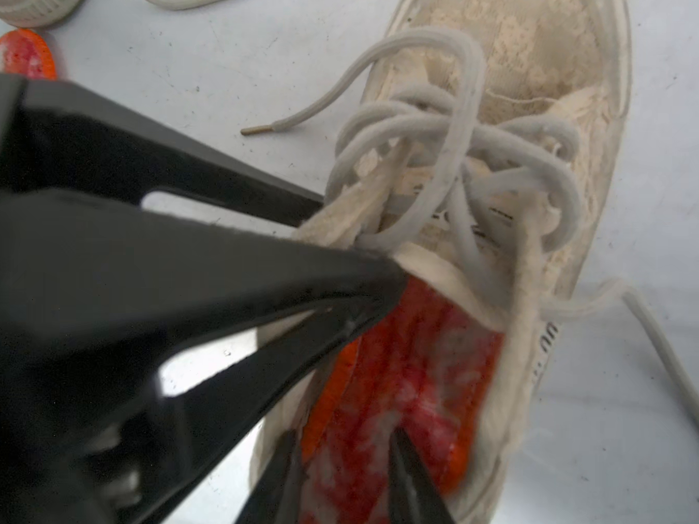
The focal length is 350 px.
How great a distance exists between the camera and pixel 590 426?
5.52 inches

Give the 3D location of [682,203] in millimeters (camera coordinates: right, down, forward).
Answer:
(134, -22, 142)

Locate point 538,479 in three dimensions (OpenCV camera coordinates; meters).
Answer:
(0.075, 0.080, 0.142)

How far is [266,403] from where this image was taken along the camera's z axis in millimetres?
87

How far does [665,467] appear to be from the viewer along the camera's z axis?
0.440 feet

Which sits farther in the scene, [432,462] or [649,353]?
[649,353]

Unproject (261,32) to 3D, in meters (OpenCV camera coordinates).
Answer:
(-0.049, -0.118, 0.187)

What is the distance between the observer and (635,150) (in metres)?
0.147

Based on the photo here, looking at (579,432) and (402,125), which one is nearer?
(402,125)

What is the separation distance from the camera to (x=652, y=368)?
138 millimetres

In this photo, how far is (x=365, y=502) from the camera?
4.59 inches

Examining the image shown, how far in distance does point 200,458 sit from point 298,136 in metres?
0.141

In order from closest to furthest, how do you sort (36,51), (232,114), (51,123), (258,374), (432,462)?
(51,123) < (258,374) < (432,462) < (232,114) < (36,51)

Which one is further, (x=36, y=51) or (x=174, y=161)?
(x=36, y=51)

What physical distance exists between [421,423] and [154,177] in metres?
0.105

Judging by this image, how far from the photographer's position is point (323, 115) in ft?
0.576

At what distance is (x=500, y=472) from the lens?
85 millimetres

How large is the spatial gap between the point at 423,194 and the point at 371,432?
77mm

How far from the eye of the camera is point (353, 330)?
100 mm

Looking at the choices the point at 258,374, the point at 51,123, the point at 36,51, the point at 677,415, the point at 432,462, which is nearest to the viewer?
the point at 51,123

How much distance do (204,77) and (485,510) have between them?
21.9cm

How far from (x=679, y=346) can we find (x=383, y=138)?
14.0cm

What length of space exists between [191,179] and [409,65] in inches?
3.22
